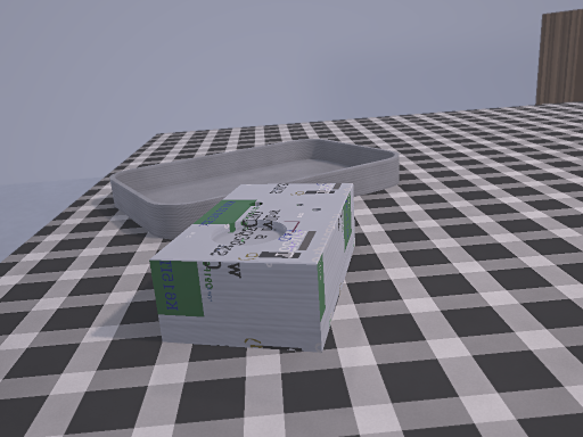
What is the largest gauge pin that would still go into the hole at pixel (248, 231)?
39 millimeters
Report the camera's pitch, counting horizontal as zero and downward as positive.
18°
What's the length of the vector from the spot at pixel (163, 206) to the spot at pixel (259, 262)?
179 millimeters
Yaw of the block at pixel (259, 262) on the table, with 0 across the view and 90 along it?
77°
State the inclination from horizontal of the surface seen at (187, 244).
0°
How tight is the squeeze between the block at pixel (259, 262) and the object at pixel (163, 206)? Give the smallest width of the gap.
35 millimeters
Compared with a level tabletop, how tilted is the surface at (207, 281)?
90°
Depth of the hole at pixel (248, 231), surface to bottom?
5 millimeters
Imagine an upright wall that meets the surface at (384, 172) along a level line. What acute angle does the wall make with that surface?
0°
